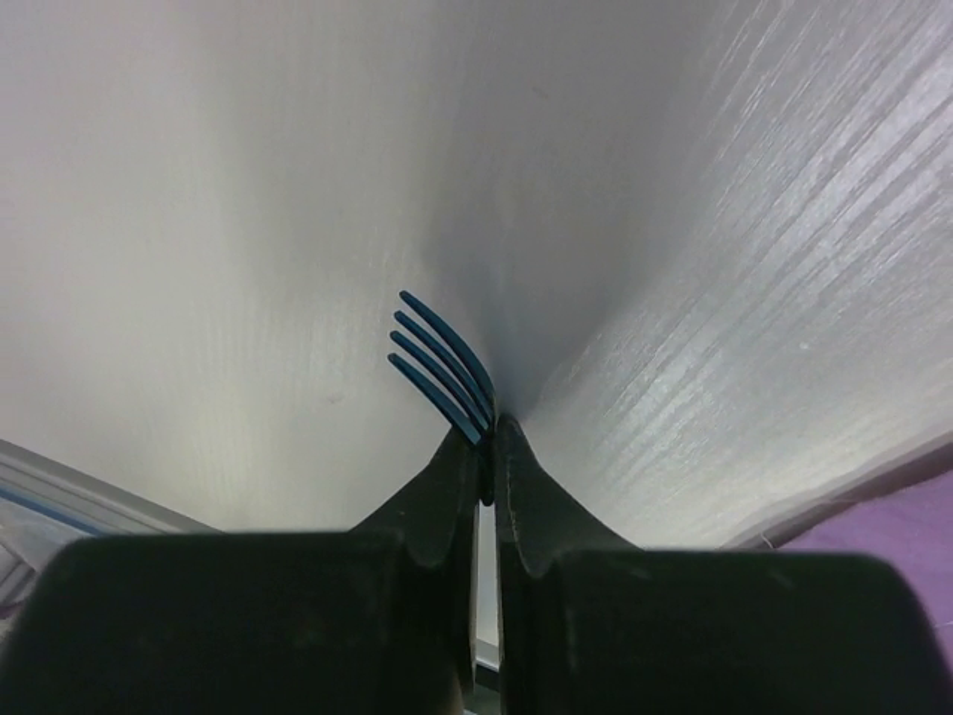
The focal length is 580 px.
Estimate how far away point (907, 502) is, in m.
0.121
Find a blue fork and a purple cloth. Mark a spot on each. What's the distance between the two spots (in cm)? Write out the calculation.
Blue fork: pixel (451, 364), depth ≈ 12.8 cm
Purple cloth: pixel (904, 528), depth ≈ 12.7 cm
Offset across the image ≈ 10.6 cm
Depth offset = 12.8 − 12.7 = 0.1 cm
Distance = √(offset across the image² + depth offset²) = √(10.6² + 0.1²) = 10.6 cm
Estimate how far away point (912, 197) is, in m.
0.079
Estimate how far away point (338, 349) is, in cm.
14.3
